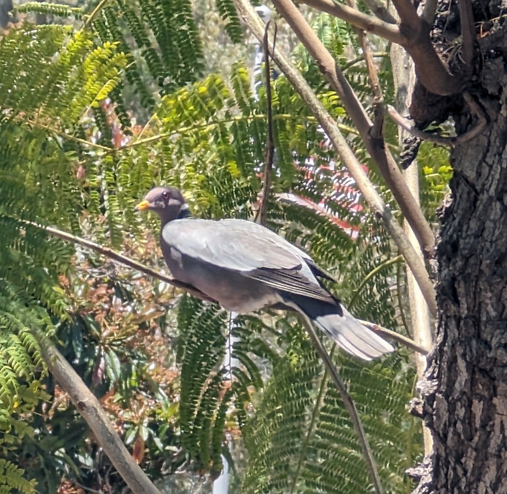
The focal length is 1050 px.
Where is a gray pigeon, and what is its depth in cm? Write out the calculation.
Location: (253, 270)
Edges: (137, 205), (391, 351)
Apparent span = √((391 - 137)² + (351 - 205)²) = 293 px
Real span ≈ 36.3 cm
Depth = focal length × real span / apparent span = 1050 × 36.3 / 293 = 130.1 cm
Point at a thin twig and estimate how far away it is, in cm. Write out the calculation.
Location: (269, 131)
Edges: (263, 226), (269, 20)
Apparent span = √((269 - 263)² + (226 - 20)²) = 206 px
Real span ≈ 22.7 cm
Depth = focal length × real span / apparent span = 1050 × 22.7 / 206 = 115.7 cm
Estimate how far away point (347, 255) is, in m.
1.43
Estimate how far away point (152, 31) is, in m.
1.41
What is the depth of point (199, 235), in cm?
134.6
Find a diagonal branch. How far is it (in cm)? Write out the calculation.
Location: (174, 282)
Edges: (28, 221), (420, 352)
Apparent span = √((420 - 28)² + (352 - 221)²) = 413 px
Real span ≈ 44.4 cm
Depth = focal length × real span / apparent span = 1050 × 44.4 / 413 = 112.9 cm
